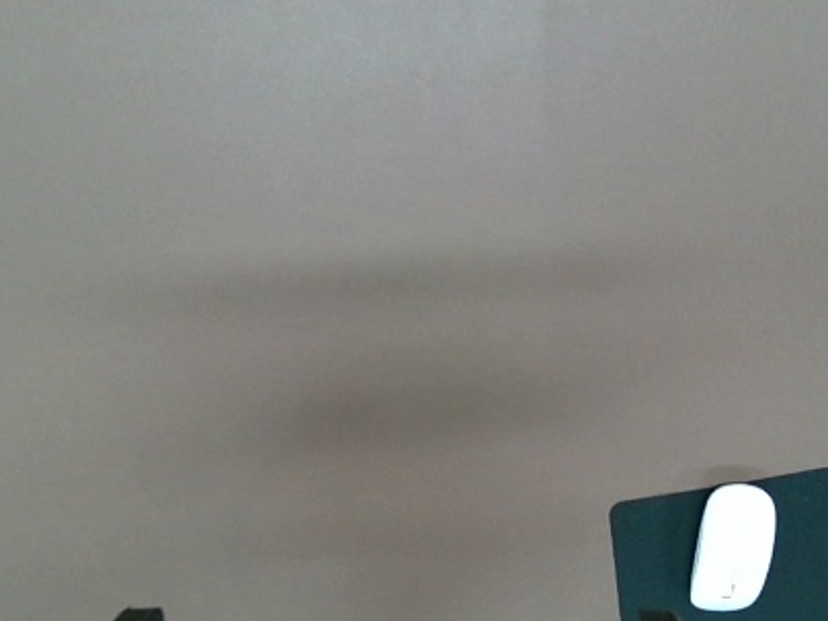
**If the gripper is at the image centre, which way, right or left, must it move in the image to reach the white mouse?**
Right

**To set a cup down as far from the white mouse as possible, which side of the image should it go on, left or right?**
Left

